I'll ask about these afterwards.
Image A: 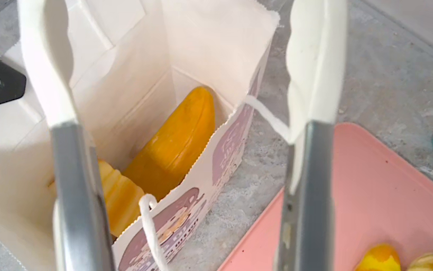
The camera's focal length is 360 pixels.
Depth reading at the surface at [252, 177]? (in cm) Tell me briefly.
48.3 centimeters, roughly.

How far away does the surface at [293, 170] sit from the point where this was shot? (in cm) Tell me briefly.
Estimated at 7.2 centimeters.

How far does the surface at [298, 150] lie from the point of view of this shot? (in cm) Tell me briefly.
Roughly 7.3 centimeters.

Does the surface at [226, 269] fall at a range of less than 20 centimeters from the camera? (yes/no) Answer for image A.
No.

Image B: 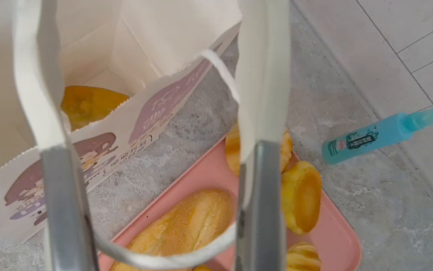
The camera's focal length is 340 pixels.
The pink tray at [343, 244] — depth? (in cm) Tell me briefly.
It's about 53.2 centimeters away.

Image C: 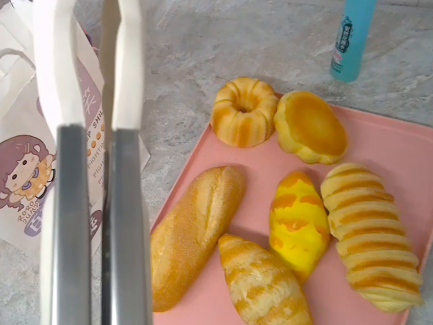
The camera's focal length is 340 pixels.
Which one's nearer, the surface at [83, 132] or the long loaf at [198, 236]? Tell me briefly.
The surface at [83, 132], I think.

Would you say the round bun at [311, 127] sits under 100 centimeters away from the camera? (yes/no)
Yes.

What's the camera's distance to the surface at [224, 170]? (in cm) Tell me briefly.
Roughly 47.7 centimeters.

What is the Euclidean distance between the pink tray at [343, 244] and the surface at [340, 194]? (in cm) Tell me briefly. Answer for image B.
7.3 centimeters or so.

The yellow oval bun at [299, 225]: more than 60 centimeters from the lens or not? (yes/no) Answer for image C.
No.

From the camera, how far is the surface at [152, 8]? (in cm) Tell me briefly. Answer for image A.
30.4 centimeters, roughly.

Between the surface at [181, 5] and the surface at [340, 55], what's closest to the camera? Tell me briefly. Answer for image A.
The nearer one is the surface at [340, 55].

